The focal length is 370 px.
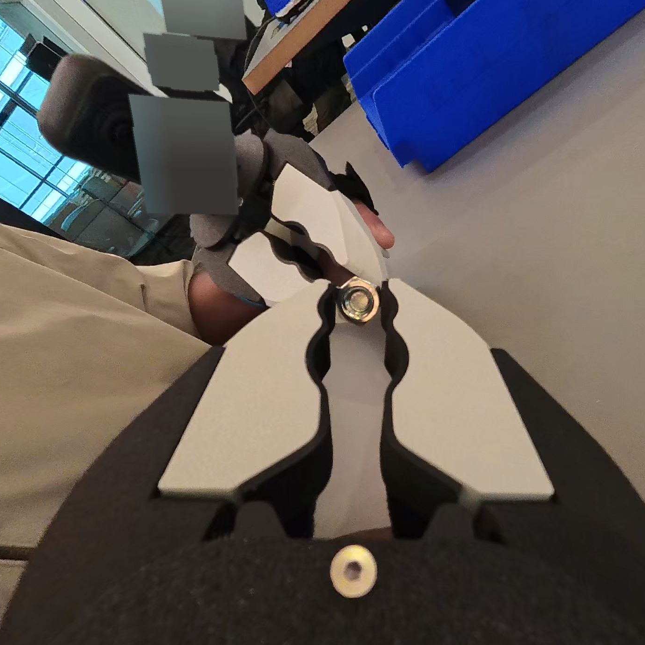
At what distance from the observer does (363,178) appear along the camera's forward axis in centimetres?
47.7

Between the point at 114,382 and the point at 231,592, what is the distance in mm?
304

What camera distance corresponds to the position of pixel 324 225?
17.5cm

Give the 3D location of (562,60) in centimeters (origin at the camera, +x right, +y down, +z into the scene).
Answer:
(21.9, -23.9, 31.1)

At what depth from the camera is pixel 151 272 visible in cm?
46.5

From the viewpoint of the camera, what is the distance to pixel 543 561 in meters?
0.052

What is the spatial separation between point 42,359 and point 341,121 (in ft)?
1.950

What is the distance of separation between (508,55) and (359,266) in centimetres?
29.1

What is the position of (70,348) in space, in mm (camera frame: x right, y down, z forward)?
(-189, 18, 309)

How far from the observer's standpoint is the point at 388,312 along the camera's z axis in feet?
0.377

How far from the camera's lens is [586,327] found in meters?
0.191

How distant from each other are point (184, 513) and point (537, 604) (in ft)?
0.169

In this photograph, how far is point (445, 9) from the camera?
43.1 centimetres

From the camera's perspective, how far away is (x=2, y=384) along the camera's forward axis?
26.9cm

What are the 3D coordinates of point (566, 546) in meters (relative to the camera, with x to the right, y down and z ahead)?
(0.037, 0.033, 0.053)

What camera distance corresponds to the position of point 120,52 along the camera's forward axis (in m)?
4.278
